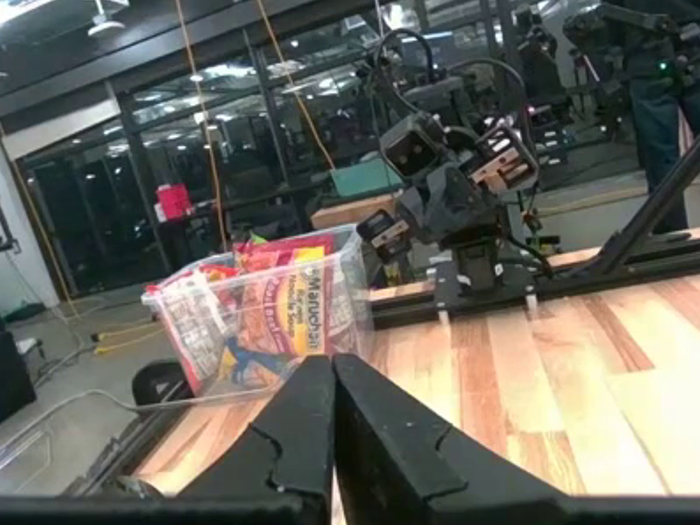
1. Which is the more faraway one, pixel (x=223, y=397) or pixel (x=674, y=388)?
Pixel (x=223, y=397).
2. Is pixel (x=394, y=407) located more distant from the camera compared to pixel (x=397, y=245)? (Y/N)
N.
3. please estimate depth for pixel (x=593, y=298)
Approximately 71.4 cm.
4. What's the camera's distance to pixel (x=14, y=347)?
Approximately 334.4 cm.
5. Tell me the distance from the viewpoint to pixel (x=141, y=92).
Approximately 472.9 cm.
